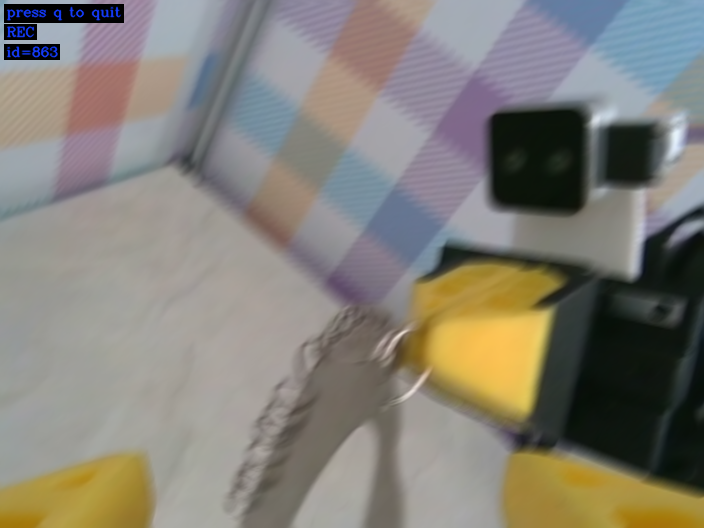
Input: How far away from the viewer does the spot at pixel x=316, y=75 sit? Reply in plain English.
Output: In this image, the depth of the spot at pixel x=316, y=75 is roughly 726mm.
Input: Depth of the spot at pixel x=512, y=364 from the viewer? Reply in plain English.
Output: Measured from the camera, the spot at pixel x=512, y=364 is 155mm away.
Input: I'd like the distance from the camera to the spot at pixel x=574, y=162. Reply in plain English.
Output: Relative to the camera, the spot at pixel x=574, y=162 sits at a depth of 201mm.
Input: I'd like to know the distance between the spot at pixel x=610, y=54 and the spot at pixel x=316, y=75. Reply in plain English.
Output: The Euclidean distance from the spot at pixel x=610, y=54 to the spot at pixel x=316, y=75 measures 358mm.
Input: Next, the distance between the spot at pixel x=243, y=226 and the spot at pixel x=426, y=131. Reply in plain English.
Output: The direct distance between the spot at pixel x=243, y=226 and the spot at pixel x=426, y=131 works out to 291mm.
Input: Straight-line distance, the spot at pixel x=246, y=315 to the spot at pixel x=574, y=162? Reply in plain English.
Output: The direct distance between the spot at pixel x=246, y=315 and the spot at pixel x=574, y=162 works out to 500mm.
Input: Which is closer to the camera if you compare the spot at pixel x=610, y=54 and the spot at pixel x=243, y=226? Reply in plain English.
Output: Of the spot at pixel x=610, y=54 and the spot at pixel x=243, y=226, the camera is closer to the spot at pixel x=610, y=54.
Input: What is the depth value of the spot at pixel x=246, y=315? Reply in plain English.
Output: The spot at pixel x=246, y=315 appears at a camera distance of 641mm.
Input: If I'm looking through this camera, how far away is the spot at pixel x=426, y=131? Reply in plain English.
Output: By my estimate, the spot at pixel x=426, y=131 is 695mm from the camera.
